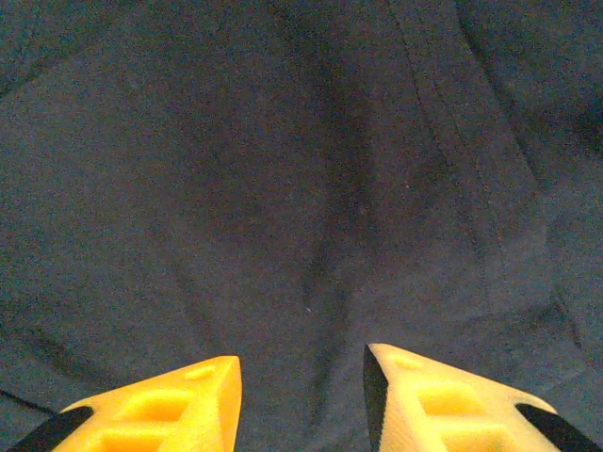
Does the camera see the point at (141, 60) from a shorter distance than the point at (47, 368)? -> yep
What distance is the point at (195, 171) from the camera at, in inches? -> ~4.7 in
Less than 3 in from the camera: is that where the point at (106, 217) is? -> nope
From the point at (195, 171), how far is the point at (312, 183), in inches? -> ~1.5 in
